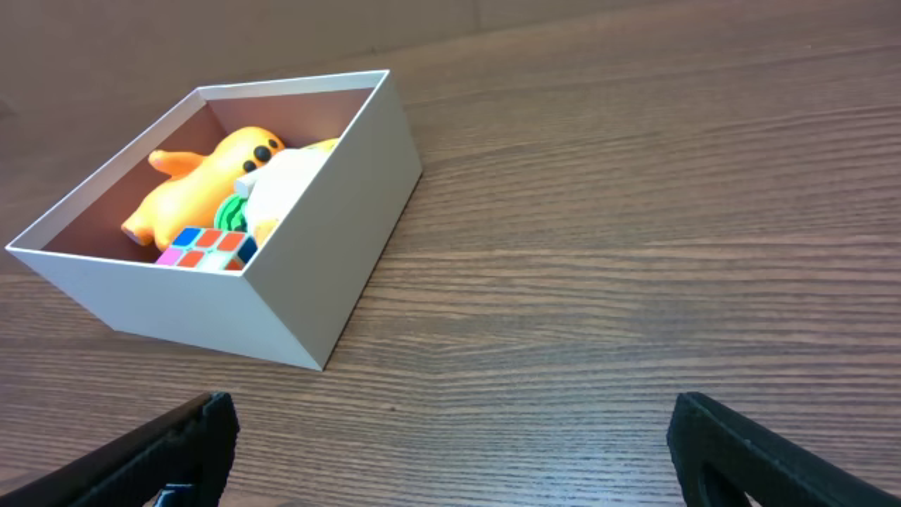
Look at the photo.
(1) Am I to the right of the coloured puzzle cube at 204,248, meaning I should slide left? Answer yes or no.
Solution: yes
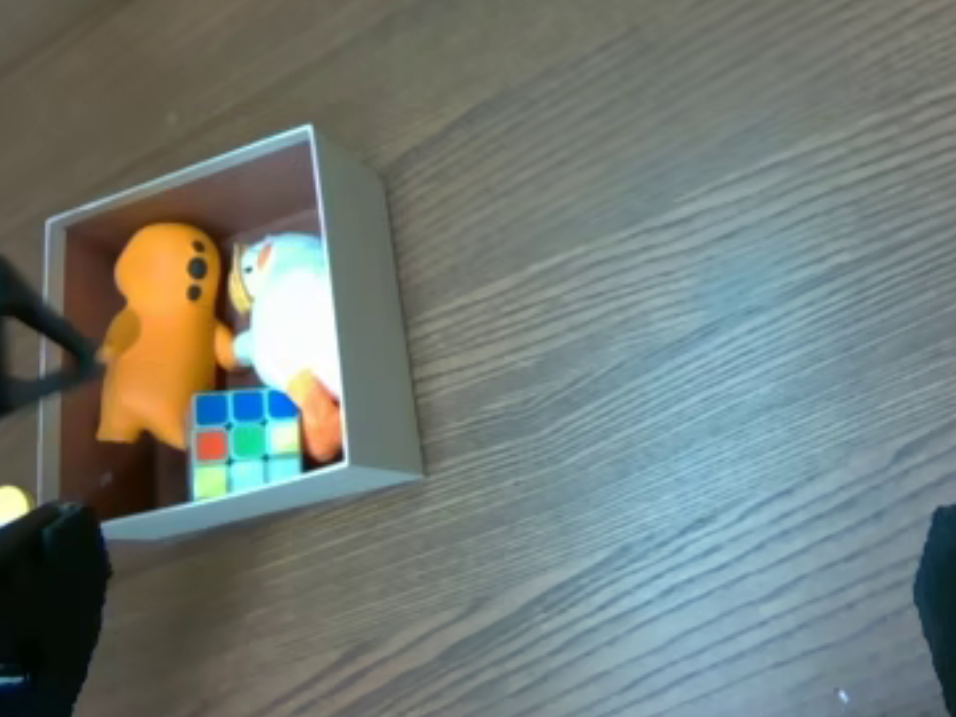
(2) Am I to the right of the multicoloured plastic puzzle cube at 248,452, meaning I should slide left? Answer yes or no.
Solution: yes
